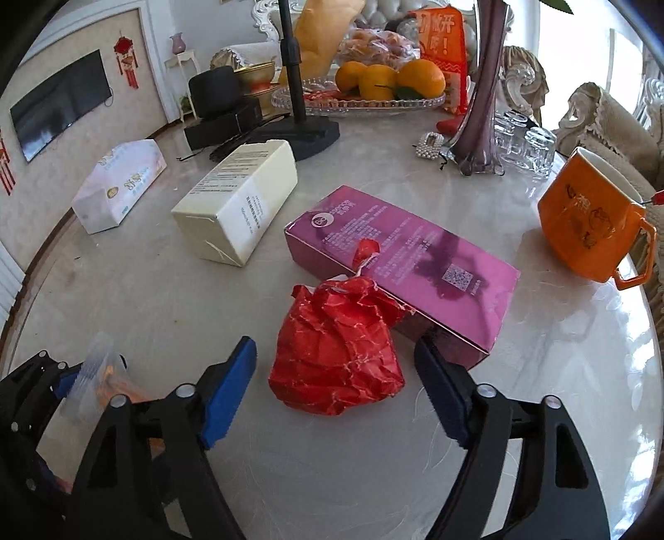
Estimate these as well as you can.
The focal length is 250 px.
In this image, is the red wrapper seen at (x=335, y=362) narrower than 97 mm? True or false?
true
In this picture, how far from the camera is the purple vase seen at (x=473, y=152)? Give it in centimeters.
About 21.5 cm from the camera.
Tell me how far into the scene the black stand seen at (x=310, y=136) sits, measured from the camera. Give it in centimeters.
Approximately 25.3 cm.
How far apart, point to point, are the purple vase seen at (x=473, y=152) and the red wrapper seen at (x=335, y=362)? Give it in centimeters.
Roughly 24.7 cm in a straight line.
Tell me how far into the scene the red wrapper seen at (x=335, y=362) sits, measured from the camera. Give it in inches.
Around 3.5 in.
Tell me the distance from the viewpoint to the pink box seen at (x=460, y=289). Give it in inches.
Approximately 4.2 in.
